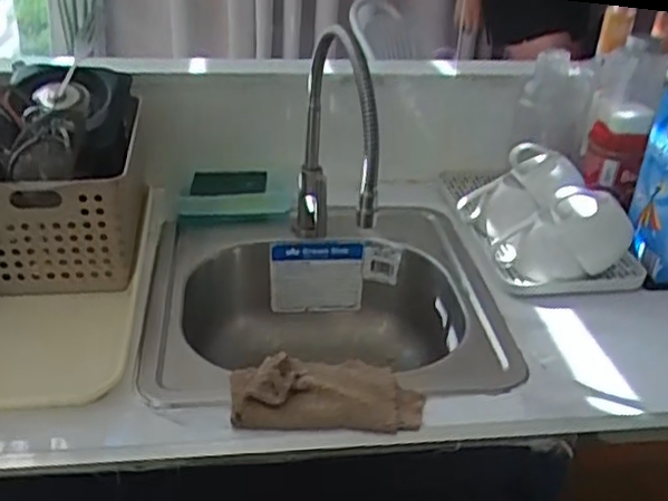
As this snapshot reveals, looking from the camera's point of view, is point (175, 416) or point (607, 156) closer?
point (175, 416)

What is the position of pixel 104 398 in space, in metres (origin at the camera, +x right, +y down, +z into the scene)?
(-0.202, 0.131, 0.655)

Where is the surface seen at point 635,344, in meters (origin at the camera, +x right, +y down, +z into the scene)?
(0.318, 0.099, 0.789)

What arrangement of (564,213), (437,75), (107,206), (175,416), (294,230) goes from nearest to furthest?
(175,416) → (107,206) → (564,213) → (294,230) → (437,75)

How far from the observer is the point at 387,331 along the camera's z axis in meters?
0.957

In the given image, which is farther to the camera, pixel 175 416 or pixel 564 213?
pixel 564 213

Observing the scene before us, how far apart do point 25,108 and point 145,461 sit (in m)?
0.370

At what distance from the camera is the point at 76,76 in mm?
773

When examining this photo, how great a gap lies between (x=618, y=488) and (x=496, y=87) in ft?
1.859

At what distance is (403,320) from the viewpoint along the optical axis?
942 mm

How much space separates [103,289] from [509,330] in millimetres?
426

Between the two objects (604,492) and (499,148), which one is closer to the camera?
(604,492)

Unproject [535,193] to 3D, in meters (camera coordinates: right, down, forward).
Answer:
(0.234, -0.066, 0.866)

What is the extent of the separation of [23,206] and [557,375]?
0.536 m

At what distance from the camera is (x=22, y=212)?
2.357ft

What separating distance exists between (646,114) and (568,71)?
114 millimetres

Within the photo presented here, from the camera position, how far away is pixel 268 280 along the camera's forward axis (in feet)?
3.015

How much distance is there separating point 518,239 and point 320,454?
1.168ft

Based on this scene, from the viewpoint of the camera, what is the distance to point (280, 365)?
2.164 ft

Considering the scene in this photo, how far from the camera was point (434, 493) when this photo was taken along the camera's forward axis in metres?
0.674

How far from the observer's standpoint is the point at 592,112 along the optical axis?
0.972 m

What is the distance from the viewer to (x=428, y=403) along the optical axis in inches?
26.51

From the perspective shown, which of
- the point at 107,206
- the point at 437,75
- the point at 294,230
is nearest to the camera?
the point at 107,206
